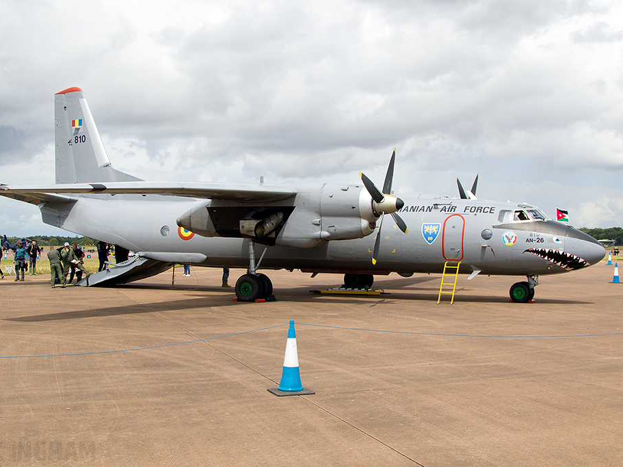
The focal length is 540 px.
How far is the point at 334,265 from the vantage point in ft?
58.5

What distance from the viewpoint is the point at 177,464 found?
439 cm

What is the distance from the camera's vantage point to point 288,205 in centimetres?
1598

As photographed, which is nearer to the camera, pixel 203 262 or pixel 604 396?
pixel 604 396

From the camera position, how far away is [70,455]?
4.52 meters

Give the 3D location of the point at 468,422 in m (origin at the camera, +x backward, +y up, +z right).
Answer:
(-5.52, -1.91, 1.58)

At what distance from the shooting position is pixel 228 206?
651 inches

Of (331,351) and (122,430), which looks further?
(331,351)

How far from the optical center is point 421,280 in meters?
27.3

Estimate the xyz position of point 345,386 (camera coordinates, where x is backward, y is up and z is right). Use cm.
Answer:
(-684, -193, 42)

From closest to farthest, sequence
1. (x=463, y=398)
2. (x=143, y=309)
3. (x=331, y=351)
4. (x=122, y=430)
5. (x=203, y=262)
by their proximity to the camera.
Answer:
1. (x=122, y=430)
2. (x=463, y=398)
3. (x=331, y=351)
4. (x=143, y=309)
5. (x=203, y=262)

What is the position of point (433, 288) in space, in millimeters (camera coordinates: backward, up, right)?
(-22401, -2276, 4994)

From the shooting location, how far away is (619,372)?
302 inches

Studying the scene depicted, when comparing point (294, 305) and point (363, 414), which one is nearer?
point (363, 414)

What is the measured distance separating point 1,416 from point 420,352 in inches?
238

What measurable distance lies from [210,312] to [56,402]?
817 cm

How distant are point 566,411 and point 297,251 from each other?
1253cm

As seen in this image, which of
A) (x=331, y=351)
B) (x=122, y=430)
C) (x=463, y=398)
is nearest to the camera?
(x=122, y=430)

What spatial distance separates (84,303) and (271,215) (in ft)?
20.0

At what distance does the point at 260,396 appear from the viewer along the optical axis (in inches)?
251

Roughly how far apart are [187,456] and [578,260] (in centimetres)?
1400

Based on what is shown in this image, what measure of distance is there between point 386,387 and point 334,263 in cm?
1094

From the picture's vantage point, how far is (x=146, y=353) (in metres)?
8.74
